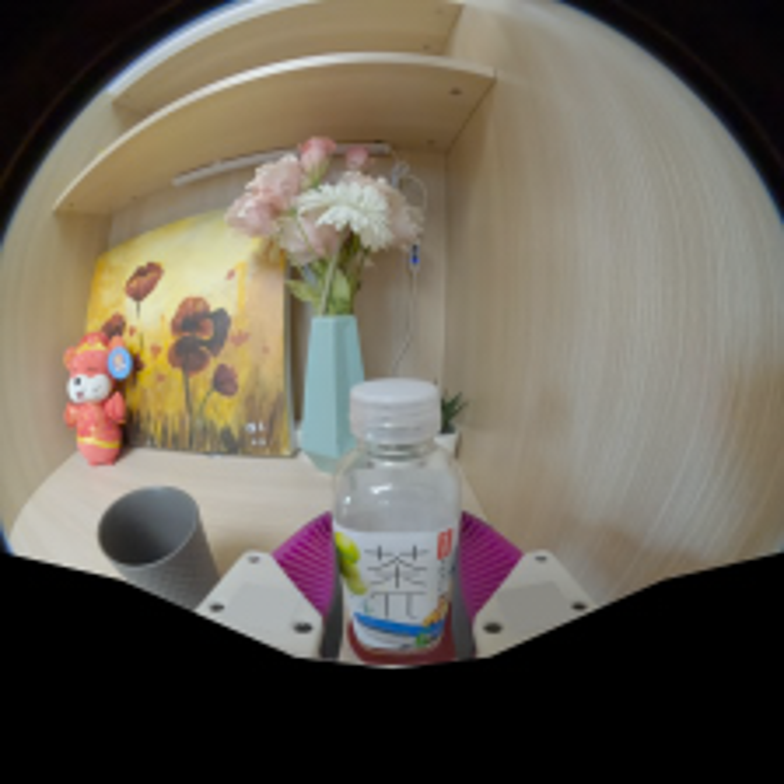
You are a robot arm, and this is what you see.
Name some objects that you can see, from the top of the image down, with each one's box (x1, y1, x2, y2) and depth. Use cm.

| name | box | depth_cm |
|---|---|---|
| pink and white flower | [298, 136, 336, 186] | 24.8 |
| pink and white flower | [346, 147, 371, 172] | 30.2 |
| pink and white flower | [228, 154, 301, 238] | 25.0 |
| pink and white flower | [378, 178, 424, 252] | 33.6 |
| yellow poppy painting | [88, 210, 294, 455] | 38.5 |
| pink and white flower | [276, 214, 346, 266] | 30.9 |
| light blue vase | [301, 315, 364, 472] | 33.9 |
| small potted plant | [434, 392, 469, 455] | 39.6 |

